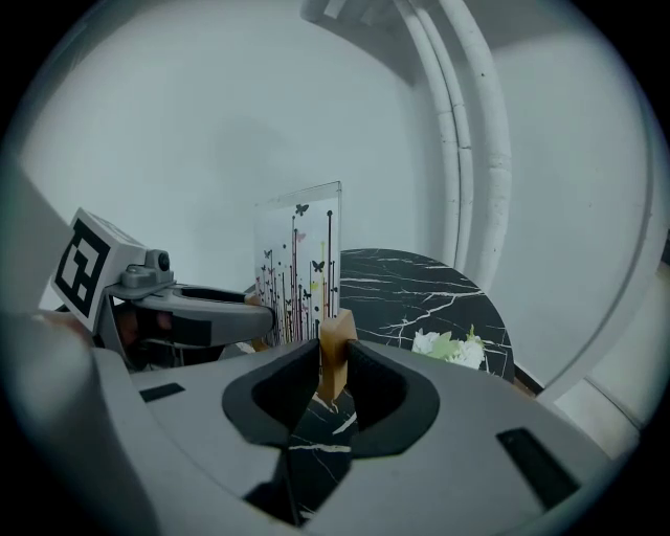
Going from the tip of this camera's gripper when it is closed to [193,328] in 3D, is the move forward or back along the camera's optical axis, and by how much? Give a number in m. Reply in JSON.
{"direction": "back", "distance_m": 0.025}

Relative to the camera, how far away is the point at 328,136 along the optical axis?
1.794 feet

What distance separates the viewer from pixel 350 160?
1.999ft

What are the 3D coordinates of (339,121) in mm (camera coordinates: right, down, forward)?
(19, -606, 532)

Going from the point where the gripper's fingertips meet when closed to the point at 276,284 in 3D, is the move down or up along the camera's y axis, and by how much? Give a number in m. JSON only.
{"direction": "up", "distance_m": 0.037}

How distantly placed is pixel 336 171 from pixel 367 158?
0.534 ft

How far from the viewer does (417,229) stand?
835 mm

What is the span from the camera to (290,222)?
0.115 metres

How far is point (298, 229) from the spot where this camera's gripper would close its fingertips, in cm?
8.2

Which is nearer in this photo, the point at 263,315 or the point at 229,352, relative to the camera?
the point at 263,315

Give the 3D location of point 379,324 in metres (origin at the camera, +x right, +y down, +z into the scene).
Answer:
(0.094, 0.124, 0.317)

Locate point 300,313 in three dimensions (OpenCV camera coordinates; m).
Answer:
(-0.027, 0.038, 0.120)

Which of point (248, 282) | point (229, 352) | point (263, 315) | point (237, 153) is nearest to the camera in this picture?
point (263, 315)

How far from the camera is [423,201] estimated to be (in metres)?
0.779

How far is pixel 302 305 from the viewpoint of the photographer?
0.120 meters

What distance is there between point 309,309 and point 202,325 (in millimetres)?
79

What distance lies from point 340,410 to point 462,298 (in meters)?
0.345

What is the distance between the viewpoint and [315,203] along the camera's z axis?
0.111m

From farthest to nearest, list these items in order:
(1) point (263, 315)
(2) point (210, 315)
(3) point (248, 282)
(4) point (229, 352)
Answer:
(3) point (248, 282) > (4) point (229, 352) > (1) point (263, 315) > (2) point (210, 315)

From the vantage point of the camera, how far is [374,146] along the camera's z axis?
60.8 centimetres

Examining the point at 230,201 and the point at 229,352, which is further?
the point at 230,201

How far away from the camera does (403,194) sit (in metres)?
0.733

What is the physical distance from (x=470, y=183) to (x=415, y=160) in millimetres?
376

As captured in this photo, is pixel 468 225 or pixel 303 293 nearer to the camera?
pixel 303 293

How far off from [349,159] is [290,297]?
2.262 feet

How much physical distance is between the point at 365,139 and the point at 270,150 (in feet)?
1.345

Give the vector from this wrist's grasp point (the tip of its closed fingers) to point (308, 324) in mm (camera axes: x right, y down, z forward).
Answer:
(-12, -12, 0)
